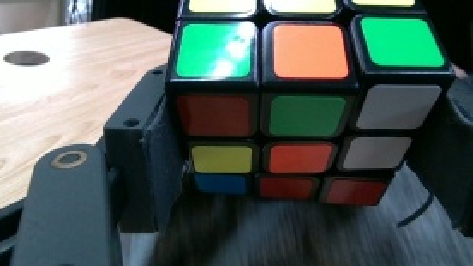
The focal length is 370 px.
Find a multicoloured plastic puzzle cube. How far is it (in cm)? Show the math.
Location: (311, 72)
Opposite edges: (171, 55), (453, 77)
Span in pixels = √((453 − 171)² + (77 − 55)²) = 283 px
True span ≈ 6.1 cm
Distance from the camera = focal length × true span ÷ span in pixels = 370 × 6.1 ÷ 283 = 8.0 cm
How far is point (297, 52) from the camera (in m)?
0.08
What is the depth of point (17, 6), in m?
1.70
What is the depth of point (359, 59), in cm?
8.0
